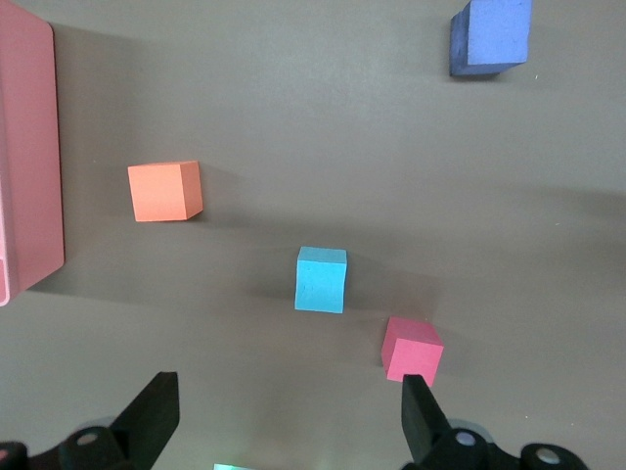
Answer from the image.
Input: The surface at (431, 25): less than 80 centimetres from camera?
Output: Yes
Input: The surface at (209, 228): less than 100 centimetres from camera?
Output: Yes
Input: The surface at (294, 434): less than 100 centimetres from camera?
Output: Yes
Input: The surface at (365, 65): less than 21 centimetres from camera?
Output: No
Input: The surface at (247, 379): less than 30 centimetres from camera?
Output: No
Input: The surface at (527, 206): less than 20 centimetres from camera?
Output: No
